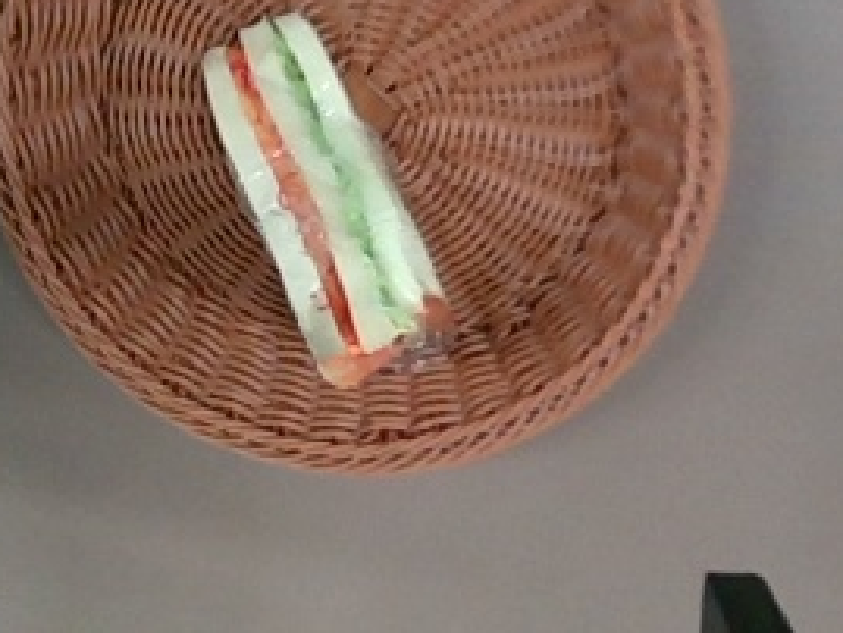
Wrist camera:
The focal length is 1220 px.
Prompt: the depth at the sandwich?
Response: The camera is 16.9 inches from the sandwich.

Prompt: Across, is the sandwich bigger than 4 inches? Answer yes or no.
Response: no

